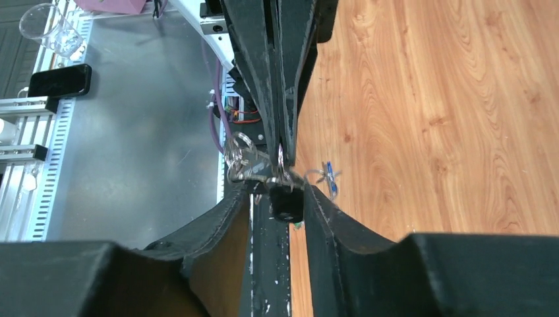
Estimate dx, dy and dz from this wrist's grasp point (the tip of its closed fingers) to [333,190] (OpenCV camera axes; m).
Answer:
(0.105, 0.040, 0.341)

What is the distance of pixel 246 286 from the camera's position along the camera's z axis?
47.4 centimetres

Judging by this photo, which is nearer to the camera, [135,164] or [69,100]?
[135,164]

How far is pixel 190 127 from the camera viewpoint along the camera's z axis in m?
0.577

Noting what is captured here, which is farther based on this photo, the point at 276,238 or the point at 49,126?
the point at 49,126

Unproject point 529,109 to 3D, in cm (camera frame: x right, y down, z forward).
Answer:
(46.3, -8.7, 51.3)

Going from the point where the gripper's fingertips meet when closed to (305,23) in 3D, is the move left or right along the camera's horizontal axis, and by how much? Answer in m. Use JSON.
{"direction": "right", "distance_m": 0.018}

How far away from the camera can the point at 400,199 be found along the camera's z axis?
492mm

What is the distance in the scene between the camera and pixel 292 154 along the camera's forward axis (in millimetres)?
139

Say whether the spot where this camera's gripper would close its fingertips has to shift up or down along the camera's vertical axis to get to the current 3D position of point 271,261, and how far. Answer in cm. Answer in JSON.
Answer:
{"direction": "down", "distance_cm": 16.1}

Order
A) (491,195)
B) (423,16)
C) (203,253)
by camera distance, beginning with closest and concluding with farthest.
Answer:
(203,253), (491,195), (423,16)

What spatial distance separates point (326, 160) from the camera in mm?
527

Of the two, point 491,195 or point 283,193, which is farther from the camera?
point 491,195

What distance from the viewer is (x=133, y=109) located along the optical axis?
0.605 metres

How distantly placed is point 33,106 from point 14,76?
141 millimetres

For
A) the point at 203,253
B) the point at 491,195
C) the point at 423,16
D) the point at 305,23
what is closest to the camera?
the point at 203,253

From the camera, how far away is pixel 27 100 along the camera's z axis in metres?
0.614

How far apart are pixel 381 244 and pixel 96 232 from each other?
23.72 inches

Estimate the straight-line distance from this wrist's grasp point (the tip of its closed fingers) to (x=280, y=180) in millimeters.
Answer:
11

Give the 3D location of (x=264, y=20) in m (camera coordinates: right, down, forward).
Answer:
(-0.005, -0.056, 0.116)

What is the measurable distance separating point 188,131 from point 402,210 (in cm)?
43.0

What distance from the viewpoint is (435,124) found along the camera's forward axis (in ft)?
1.718

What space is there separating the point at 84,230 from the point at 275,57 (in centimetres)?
58.5

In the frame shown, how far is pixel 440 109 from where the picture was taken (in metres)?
0.531

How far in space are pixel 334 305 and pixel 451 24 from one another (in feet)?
2.274

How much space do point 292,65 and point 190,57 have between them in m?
0.575

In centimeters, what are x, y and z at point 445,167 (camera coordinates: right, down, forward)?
(29.9, 1.9, 49.9)
